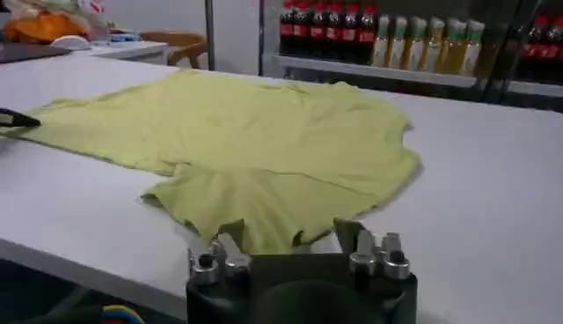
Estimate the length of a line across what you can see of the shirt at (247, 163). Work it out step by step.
True size ≈ 43.2 cm
Edge pixels: (45, 145), (412, 179)
Size in pixels = √((412 - 45)² + (179 - 145)²) = 369 px
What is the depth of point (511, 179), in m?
0.334
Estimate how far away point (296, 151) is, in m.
0.361
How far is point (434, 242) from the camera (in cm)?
23.3
